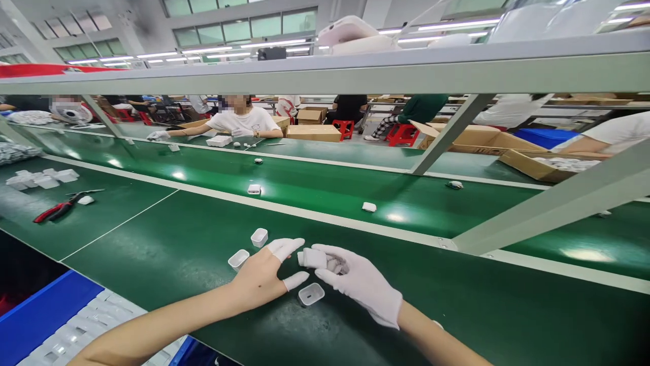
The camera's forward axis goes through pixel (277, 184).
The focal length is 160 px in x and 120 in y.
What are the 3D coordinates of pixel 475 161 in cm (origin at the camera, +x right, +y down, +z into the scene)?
(104.3, -15.8, 84.8)

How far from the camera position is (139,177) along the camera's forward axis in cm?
71.8

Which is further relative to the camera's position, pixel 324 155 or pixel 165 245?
pixel 324 155

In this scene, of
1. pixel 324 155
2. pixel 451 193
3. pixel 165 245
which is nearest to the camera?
pixel 165 245

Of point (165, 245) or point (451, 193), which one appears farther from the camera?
point (451, 193)

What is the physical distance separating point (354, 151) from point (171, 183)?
39.59 inches

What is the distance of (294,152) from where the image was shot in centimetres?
95.8

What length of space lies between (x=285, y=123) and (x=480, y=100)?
1.400m

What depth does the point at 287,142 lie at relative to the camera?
3.525ft

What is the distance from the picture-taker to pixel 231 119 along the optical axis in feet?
4.014

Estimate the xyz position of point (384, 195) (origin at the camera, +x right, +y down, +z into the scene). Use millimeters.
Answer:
(378, 55, 568)

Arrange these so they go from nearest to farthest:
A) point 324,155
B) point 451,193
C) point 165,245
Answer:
1. point 165,245
2. point 451,193
3. point 324,155

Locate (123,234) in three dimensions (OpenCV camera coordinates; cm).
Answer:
(-43.1, 18.7, 45.1)

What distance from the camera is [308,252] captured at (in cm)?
27.3

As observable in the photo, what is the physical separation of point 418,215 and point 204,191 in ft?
2.396

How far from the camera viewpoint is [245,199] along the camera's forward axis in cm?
56.7

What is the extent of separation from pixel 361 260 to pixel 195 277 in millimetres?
334

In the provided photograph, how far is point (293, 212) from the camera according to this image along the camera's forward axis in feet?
1.663

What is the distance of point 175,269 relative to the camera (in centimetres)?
35.4

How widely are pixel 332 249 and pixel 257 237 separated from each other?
179 mm

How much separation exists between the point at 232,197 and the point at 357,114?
3.044 metres

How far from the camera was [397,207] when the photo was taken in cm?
52.4
